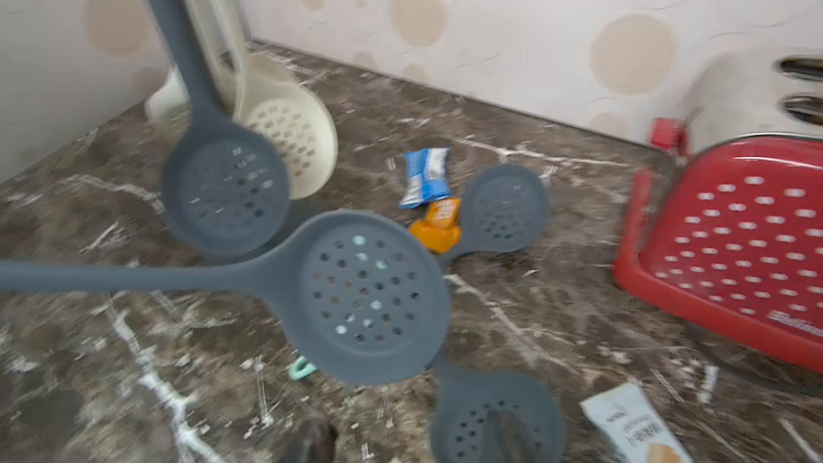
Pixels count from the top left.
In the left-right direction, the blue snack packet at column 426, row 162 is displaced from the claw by 1.7 cm to the right.
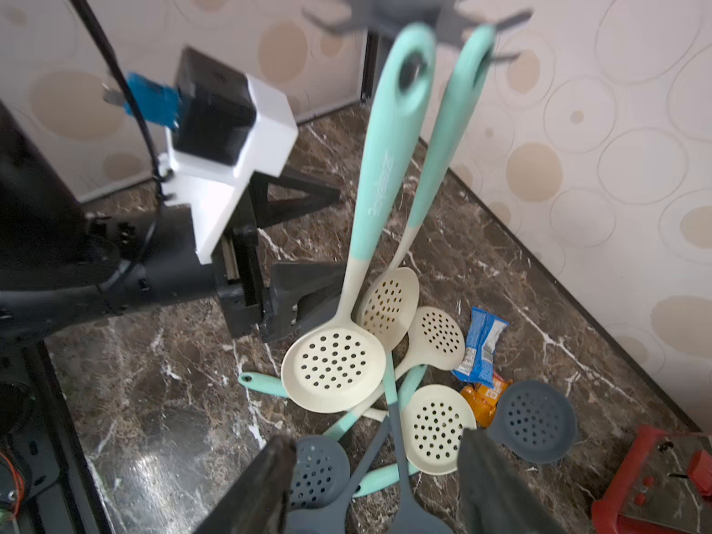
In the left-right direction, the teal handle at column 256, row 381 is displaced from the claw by 16.6 cm to the left.
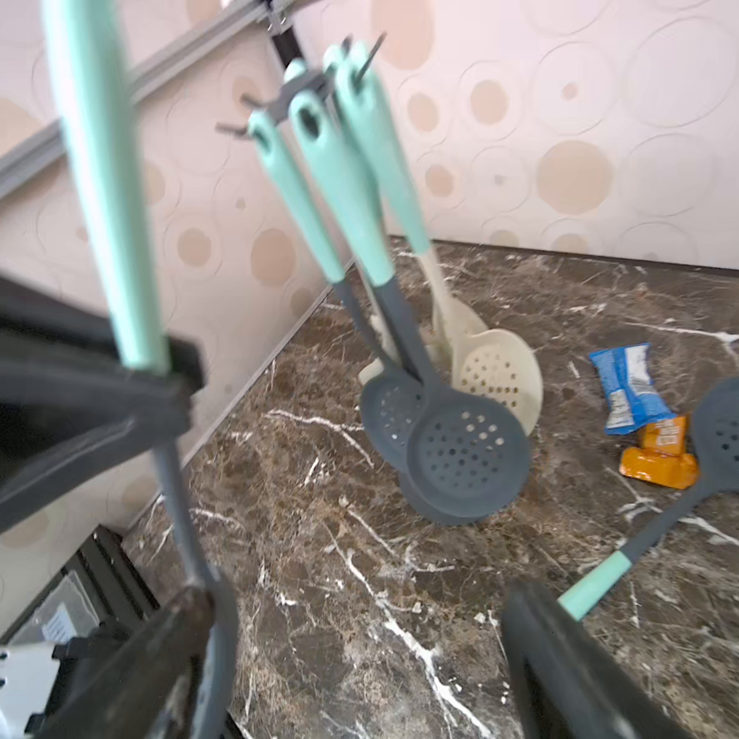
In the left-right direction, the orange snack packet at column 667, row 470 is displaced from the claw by 29.8 cm to the right.
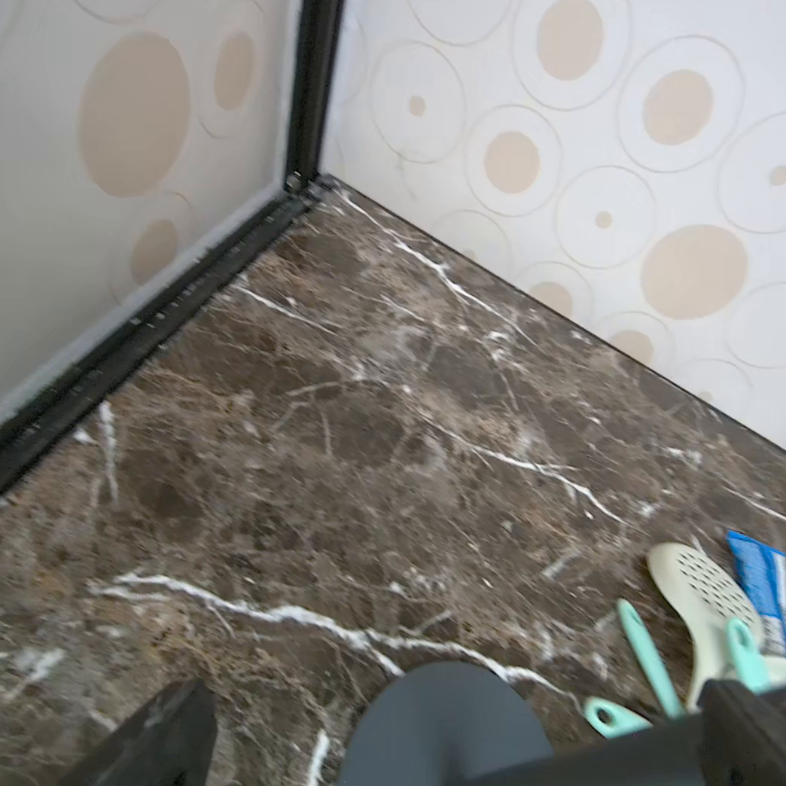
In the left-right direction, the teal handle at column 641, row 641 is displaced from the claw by 14.2 cm to the right.
